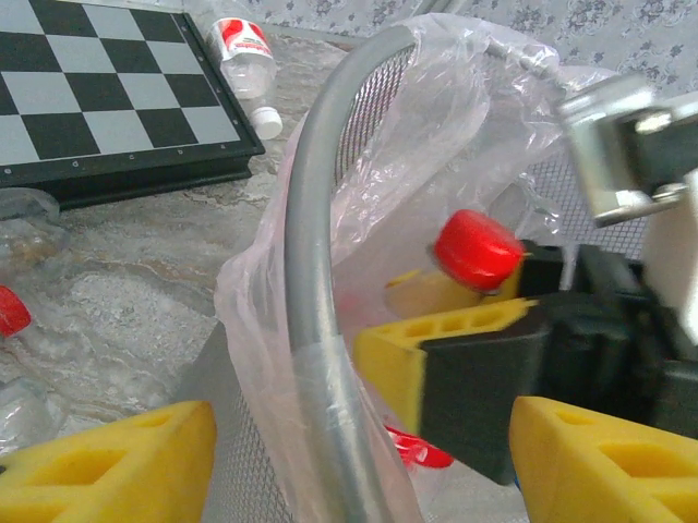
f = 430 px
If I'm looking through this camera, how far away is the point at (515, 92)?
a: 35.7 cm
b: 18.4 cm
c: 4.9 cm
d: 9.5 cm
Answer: b
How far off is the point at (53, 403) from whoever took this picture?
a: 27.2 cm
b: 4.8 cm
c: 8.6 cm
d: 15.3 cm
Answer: a
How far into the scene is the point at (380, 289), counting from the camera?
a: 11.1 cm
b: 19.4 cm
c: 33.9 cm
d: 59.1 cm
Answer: b
